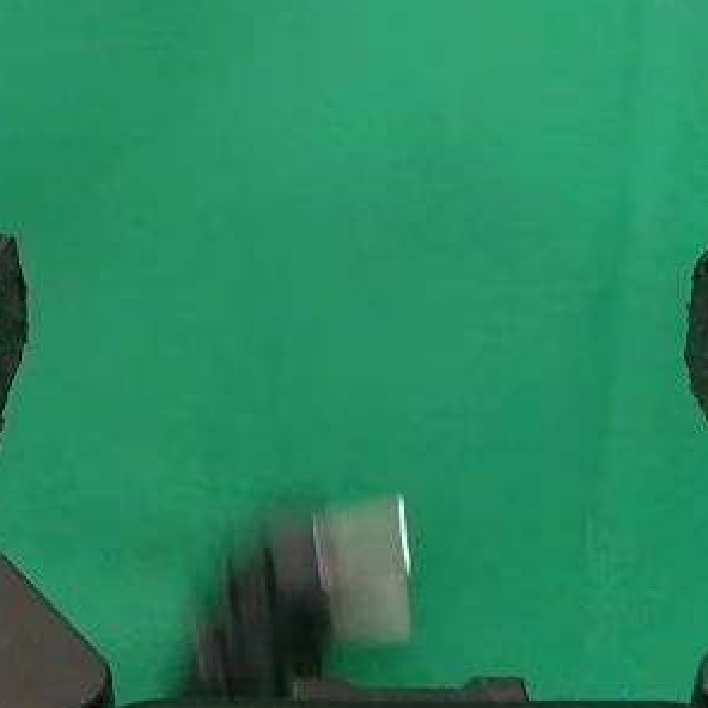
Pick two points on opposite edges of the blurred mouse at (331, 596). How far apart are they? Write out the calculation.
Actual size ≈ 5.3 cm
Edges: (210, 602), (408, 593)
Size in the image = sqrt((408 - 210)^2 + (602 - 593)^2) = 198 px
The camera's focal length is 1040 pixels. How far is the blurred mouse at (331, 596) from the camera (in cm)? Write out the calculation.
Distance = focal length * actual size / size in the image = 1040 * 5.3 / 198 = 27.8 cm
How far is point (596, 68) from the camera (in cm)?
31.4
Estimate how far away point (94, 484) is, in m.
0.279
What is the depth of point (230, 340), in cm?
28.9
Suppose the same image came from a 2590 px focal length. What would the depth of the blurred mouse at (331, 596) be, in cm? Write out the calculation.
Distance = focal length * actual size / size in the image = 2590 * 5.3 / 198 = 69.3 cm
